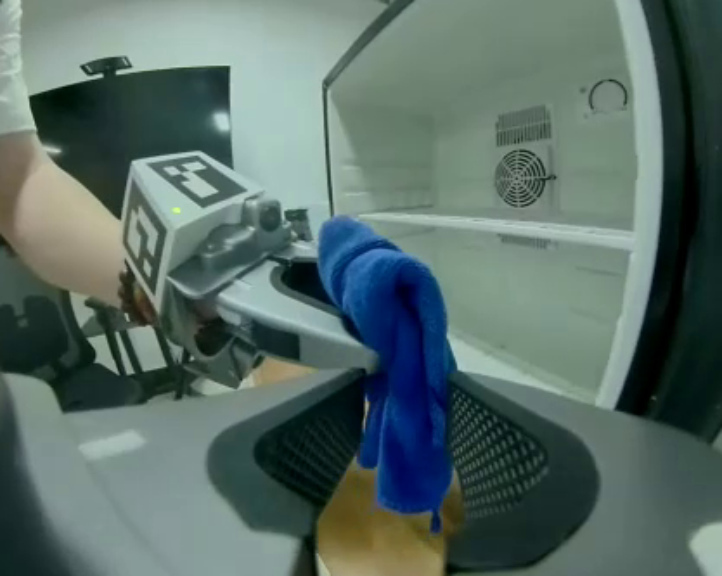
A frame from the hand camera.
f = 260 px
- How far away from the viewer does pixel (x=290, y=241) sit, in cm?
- 19.7 cm
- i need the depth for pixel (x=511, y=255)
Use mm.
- 356 mm
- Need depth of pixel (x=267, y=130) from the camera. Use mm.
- 1458 mm
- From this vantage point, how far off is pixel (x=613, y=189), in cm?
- 19.4 cm
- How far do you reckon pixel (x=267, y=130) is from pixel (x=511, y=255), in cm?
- 167.2 cm
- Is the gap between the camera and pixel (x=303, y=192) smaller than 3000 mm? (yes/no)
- yes
